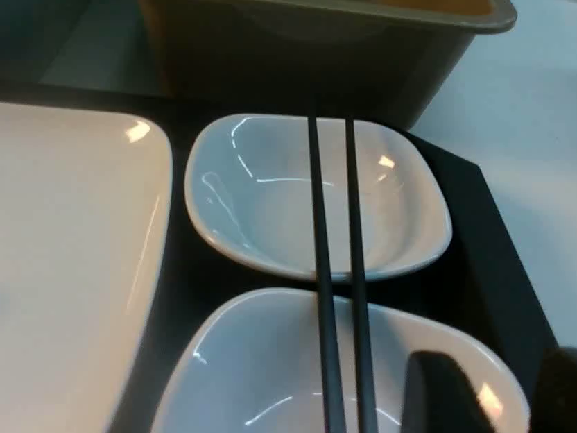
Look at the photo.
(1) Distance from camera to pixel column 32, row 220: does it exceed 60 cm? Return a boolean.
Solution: false
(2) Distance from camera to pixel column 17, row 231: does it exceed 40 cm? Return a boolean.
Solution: false
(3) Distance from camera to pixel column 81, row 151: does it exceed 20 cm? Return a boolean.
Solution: true
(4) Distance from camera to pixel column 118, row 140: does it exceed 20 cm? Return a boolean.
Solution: true
